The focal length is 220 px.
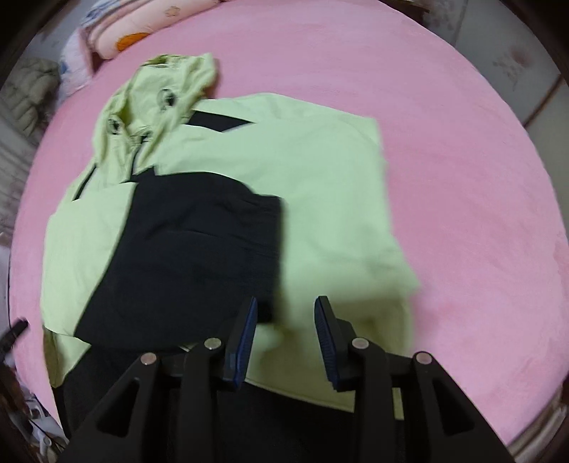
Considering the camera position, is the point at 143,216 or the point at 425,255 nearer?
the point at 425,255

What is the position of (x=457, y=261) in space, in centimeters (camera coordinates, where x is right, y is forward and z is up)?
(15.7, 15.1, -1.5)

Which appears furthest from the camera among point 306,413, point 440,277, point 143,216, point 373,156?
point 143,216

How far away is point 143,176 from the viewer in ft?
0.68

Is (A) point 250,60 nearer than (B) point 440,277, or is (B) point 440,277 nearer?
(B) point 440,277

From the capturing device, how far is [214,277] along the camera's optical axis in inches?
6.57

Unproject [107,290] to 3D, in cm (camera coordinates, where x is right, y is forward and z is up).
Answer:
(-19.8, 17.9, -5.0)

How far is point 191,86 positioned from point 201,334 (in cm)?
30.5

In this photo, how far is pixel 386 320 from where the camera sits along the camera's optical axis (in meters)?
0.14

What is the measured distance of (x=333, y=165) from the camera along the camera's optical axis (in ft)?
0.58

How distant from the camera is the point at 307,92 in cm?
22.5

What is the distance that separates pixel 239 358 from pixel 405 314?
5.21 inches

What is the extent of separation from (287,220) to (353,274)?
6.6 centimetres

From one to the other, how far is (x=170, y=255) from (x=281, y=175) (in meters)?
0.12

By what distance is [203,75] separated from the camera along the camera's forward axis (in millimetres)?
226

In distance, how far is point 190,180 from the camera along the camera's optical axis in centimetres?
19.8

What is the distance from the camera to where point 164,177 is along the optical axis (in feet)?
0.66

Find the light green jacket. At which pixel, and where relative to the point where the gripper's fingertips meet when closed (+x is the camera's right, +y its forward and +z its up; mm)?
(320, 171), offset (29, 49, 100)

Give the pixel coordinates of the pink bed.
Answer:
[462,142]
